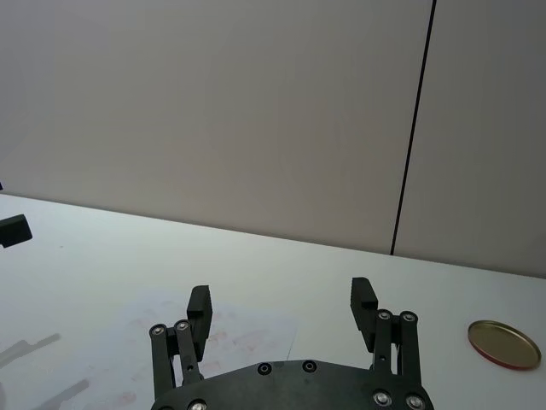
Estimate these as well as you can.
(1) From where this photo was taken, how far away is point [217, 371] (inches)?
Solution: The depth is 13.0 inches.
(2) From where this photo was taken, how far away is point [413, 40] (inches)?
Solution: The depth is 16.9 inches.
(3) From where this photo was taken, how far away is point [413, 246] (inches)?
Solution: The depth is 21.2 inches.
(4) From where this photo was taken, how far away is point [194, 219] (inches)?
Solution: The depth is 24.9 inches.
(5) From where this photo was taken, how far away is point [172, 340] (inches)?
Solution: The depth is 5.4 inches.
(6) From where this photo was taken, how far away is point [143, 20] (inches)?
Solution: The depth is 20.2 inches.
